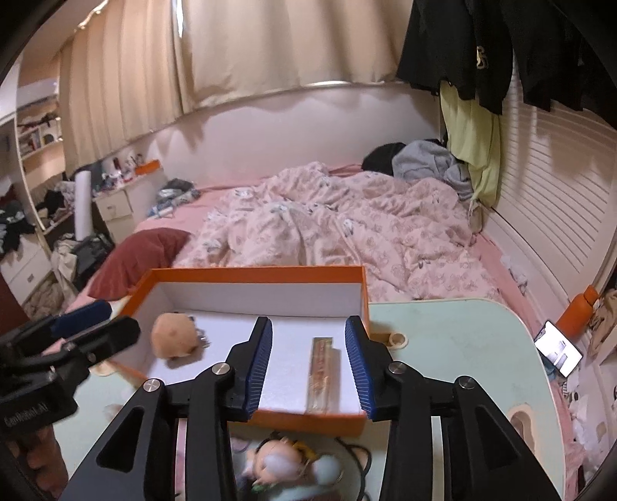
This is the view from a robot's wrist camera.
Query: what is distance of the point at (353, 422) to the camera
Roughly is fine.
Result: I'd say 11 centimeters.
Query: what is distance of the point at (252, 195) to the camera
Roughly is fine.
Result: I'd say 102 centimeters.
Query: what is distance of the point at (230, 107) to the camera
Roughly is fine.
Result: I'd say 116 centimeters.
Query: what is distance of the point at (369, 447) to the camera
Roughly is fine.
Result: I'd say 13 centimeters.
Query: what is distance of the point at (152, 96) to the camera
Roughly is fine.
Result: I'd say 100 centimeters.
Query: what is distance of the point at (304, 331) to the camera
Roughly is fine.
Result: I'd say 23 centimeters.
